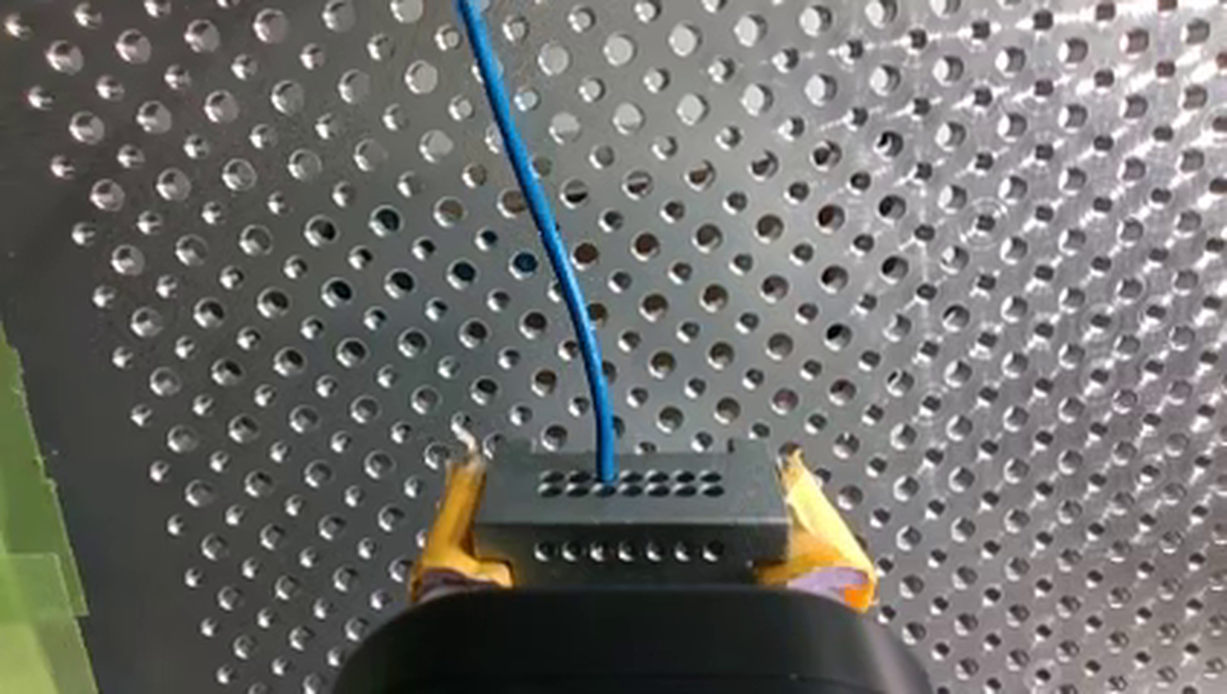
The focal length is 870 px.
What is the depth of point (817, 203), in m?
0.282
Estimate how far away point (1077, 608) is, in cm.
33.5
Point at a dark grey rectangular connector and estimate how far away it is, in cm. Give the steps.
Pixel: (675, 527)
Edge pixels: (478, 513), (785, 513)
Size in pixels = 785 - 478 = 307 px
Real size ≈ 4.3 cm
Depth = focal length × real size / size in pixels = 870 × 4.3 / 307 = 12.2 cm
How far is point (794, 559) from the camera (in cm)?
12.2
